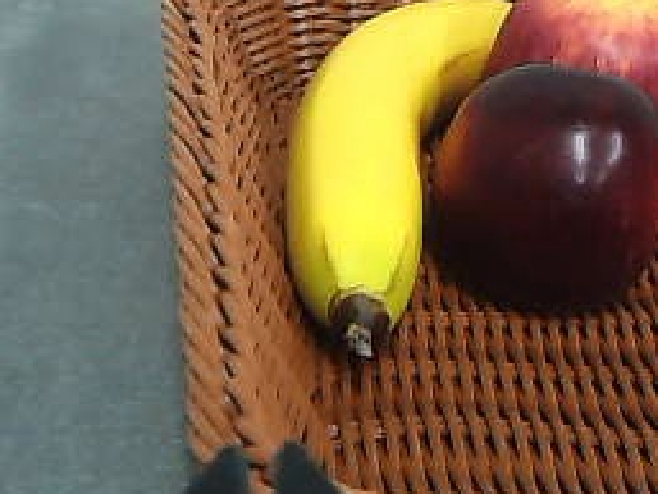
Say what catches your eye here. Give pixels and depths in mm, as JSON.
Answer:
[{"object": "wicker basket", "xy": [218, 254], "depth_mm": 244}, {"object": "dark maroon fruit", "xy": [551, 183], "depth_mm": 302}, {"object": "banana", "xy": [364, 154], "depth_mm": 314}, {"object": "red-orange fruit", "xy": [618, 24], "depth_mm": 344}]

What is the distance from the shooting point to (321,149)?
1.038 ft

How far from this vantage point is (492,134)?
1.022ft

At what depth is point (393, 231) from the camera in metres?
0.295

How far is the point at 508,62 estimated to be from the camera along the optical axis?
35.8 cm

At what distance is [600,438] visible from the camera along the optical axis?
290 mm

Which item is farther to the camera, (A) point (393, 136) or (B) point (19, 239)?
(B) point (19, 239)

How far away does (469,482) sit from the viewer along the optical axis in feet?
0.898

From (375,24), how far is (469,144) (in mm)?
82

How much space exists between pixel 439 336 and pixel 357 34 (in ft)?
0.374

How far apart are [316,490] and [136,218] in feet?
0.878

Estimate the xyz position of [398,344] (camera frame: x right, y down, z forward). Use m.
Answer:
(0.018, 0.026, 0.310)

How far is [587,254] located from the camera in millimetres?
306

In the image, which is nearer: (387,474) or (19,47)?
(387,474)

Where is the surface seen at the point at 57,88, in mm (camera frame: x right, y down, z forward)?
(-103, -61, 436)

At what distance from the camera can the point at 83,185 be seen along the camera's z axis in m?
0.382

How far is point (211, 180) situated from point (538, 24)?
0.133 metres

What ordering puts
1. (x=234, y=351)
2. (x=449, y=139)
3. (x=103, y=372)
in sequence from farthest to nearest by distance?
(x=449, y=139) > (x=103, y=372) > (x=234, y=351)
